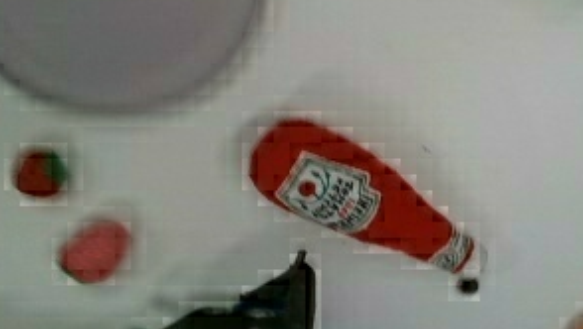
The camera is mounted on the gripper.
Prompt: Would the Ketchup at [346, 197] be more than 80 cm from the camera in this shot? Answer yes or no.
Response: no

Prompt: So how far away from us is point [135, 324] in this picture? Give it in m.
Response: 0.447 m

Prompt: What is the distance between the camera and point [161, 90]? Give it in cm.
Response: 43.0 cm

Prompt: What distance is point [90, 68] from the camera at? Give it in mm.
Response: 422 mm

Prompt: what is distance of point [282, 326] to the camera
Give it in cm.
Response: 11.7 cm

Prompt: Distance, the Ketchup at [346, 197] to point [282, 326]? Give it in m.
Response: 0.293 m

